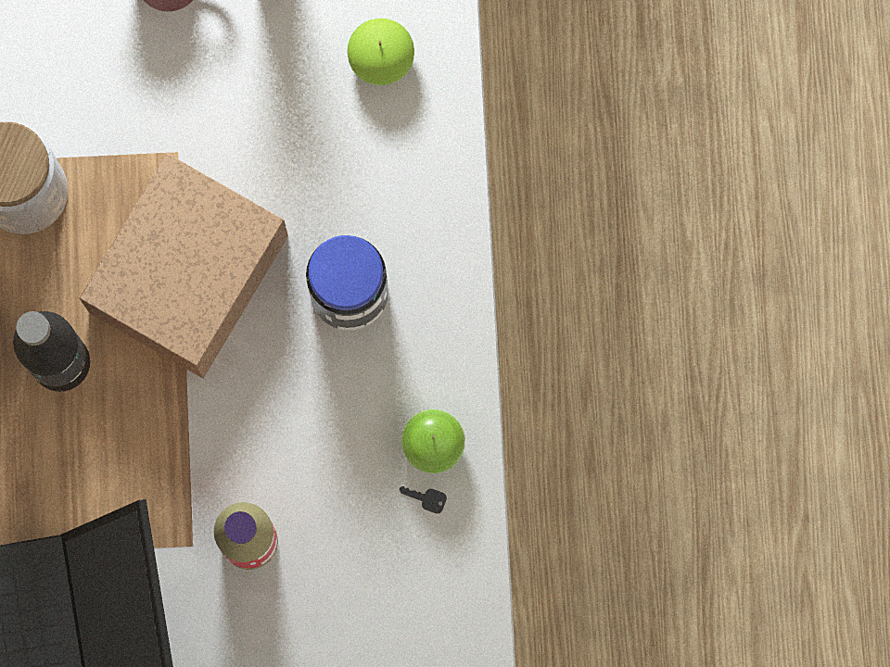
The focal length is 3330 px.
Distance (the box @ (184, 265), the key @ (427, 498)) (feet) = 1
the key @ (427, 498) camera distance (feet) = 11
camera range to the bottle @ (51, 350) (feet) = 10
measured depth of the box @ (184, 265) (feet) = 11
